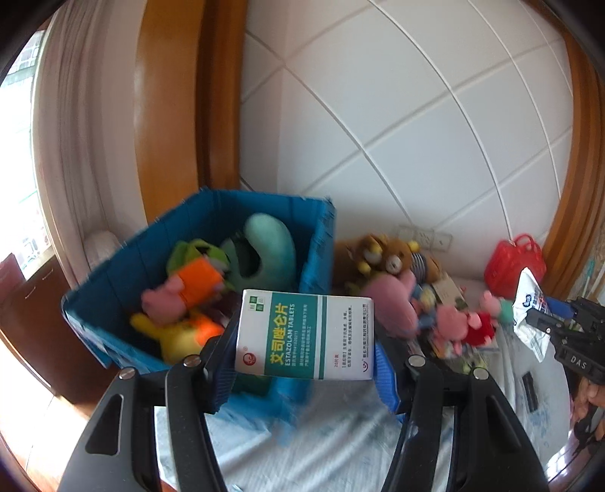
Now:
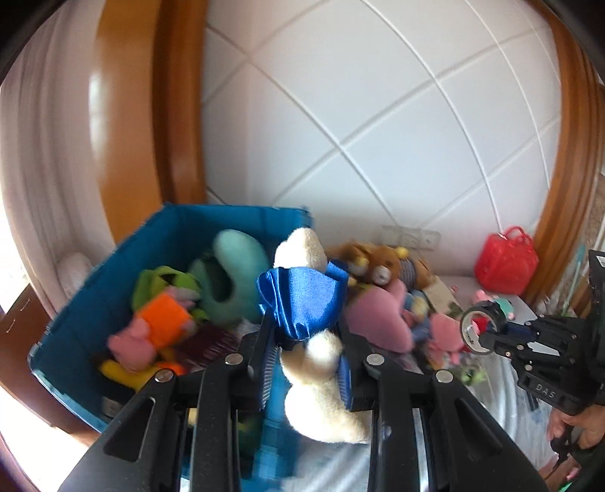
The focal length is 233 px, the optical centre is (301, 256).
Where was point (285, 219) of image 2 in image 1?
[311, 208]
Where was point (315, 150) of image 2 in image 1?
[341, 150]
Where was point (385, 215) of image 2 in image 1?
[402, 214]
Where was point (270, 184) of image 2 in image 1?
[299, 178]
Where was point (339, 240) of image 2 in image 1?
[358, 231]
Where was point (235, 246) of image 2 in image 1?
[265, 227]
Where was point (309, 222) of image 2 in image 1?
[332, 211]
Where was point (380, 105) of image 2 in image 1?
[401, 113]
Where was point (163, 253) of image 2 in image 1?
[198, 229]
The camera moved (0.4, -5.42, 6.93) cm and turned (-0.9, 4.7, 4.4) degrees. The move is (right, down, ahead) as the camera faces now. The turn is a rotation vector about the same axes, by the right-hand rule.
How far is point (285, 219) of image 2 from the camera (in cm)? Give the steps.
Match in image 1: (311, 208)
Lens distortion: small
With the camera's turn undone = (311, 208) rotated by (0.9, -4.7, -4.4) degrees = (288, 204)
Disparity in y = 204 - 219 = -15 px
Pixels from centre = 204 - 256 = -52 px
Depth = (focal length * move down - pixels from centre * move ahead) / disparity = (233 * (-5.42) - (-52) * 6.93) / (-15) = (-1262.86 - (-360.36)) / (-15) = -902.5 / (-15) = 60.2 cm
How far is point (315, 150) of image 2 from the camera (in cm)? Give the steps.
Match in image 1: (341, 150)
Lens distortion: too large to triangulate
Depth ≈ 67.3 cm
